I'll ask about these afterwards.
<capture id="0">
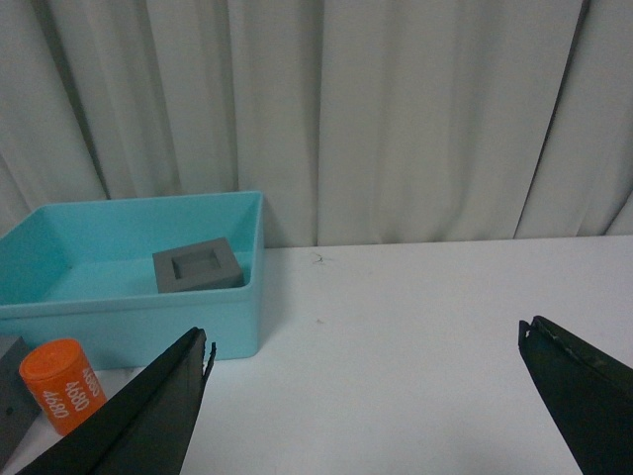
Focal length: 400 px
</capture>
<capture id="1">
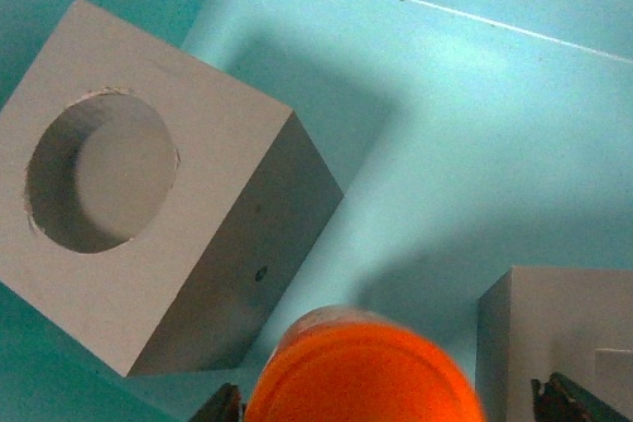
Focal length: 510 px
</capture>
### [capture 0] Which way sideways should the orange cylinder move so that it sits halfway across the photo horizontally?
Right.

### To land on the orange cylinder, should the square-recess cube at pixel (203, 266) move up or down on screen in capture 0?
Down.

